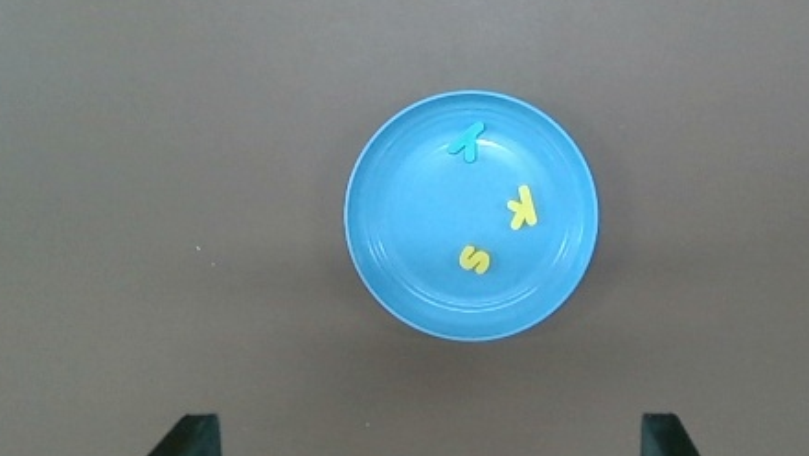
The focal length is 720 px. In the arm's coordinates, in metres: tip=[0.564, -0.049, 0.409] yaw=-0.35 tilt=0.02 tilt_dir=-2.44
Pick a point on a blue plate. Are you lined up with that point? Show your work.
Blue plate: pixel (469, 193)
Where the gripper would land: (470, 185)
Gap right in the picture ≈ -0.001 m
Gap up in the picture ≈ -0.007 m
Picture right, in the arm's axes = (cos(yaw), sin(yaw)) = (cos(-0.35), sin(-0.35)) = (0.939, -0.343)
Picture up, in the arm's axes = (-sin(yaw), cos(yaw)) = (0.343, 0.939)
Move = gap right × picture right + gap up × picture up = -0.001 × (0.939, -0.343) + (-0.007) × (0.343, 0.939) = (-0.003, -0.006) m
Goal = tip + move = (0.564, -0.049) + (-0.003, -0.006) = (0.561, -0.055) m
Distance to move = √((-0.003)² + (-0.006)²) = 0.007 m
Lined up (within 0.02 m)? 0.007 < 0.02, so yes
